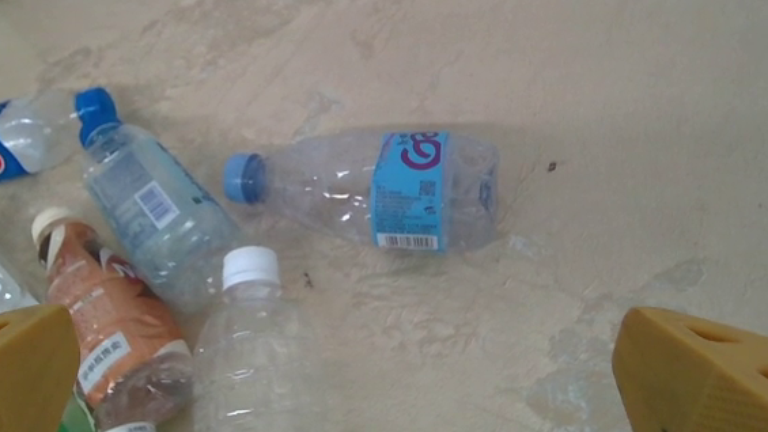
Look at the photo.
Input: If the blue label @ 384,189's image x-coordinate (increasing rightward) were mistakenly reported using the Pepsi bottle @ 3,139's, would the value be too large or too small?
Output: too small
Input: If the Pepsi bottle @ 3,139 switched sides relative to the gripper, would it end up on the camera's left?
Output: no
Input: If you counted objects on each side of the photo's vertical midline, which side's count, left or right, would include the brown bottle @ 113,318?
Output: left
Input: If the blue label @ 384,189 were in the middle of the frame, which direction, left or right, would the camera turn to put the brown bottle @ 113,318 there instead?
Output: left
